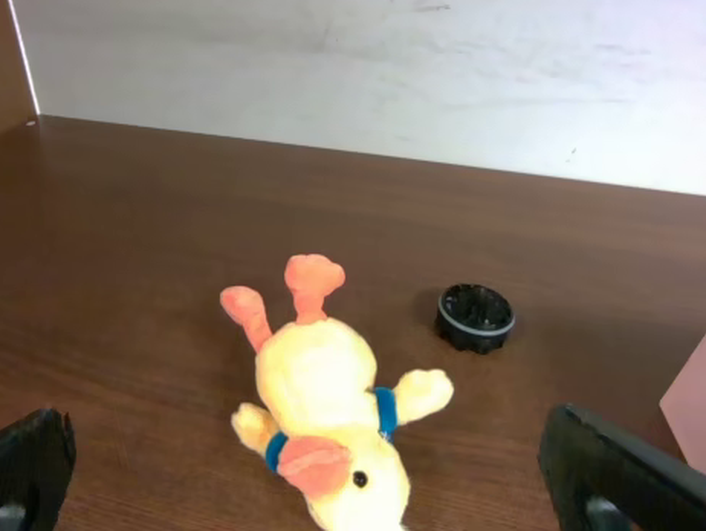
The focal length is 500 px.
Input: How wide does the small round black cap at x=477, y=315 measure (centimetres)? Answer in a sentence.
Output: In reality, the small round black cap at x=477, y=315 is 5.4cm wide.
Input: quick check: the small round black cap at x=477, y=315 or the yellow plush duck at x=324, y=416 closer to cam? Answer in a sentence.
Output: In the depth comparison of the small round black cap at x=477, y=315 and the yellow plush duck at x=324, y=416, the closer one is the yellow plush duck.
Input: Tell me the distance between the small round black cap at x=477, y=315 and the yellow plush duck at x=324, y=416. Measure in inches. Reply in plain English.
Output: Straight-line distance, the small round black cap at x=477, y=315 to the yellow plush duck at x=324, y=416: 6.4in.
